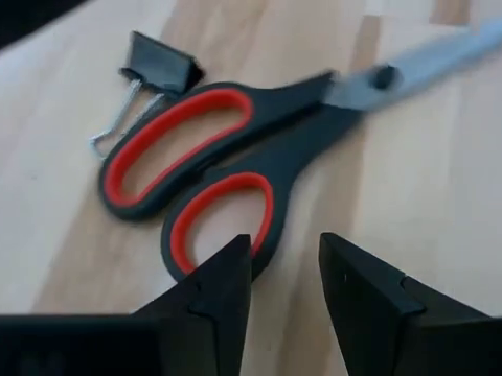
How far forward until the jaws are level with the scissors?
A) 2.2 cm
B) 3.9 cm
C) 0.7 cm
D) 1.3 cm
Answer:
B
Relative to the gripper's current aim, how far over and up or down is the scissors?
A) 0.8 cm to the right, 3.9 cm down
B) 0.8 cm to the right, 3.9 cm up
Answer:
B
